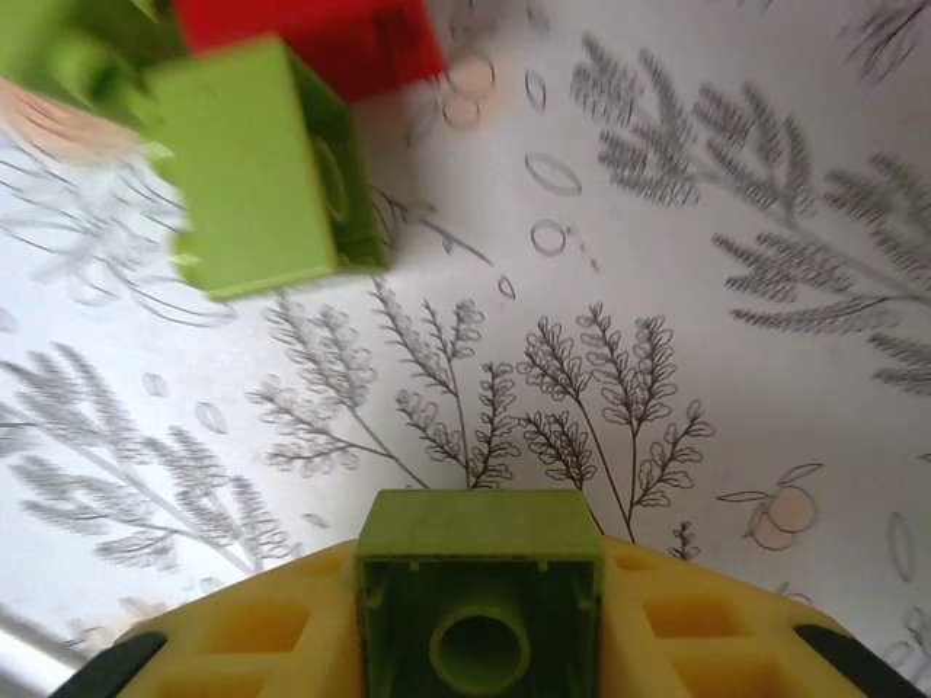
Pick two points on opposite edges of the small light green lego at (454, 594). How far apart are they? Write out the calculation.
Actual size ~ 3.1 cm
Edges: (357, 594), (601, 594)
Size in the image = 601 - 357 = 244 px
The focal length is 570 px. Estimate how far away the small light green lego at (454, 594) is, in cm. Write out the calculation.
Distance = focal length * actual size / size in the image = 570 * 3.1 / 244 = 7.2 cm
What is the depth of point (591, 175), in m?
0.102
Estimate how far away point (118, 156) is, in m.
0.108
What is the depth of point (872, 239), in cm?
10.0
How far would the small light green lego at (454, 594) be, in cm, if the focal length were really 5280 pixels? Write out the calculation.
Distance = focal length * actual size / size in the image = 5280 * 3.1 / 244 = 67.1 cm
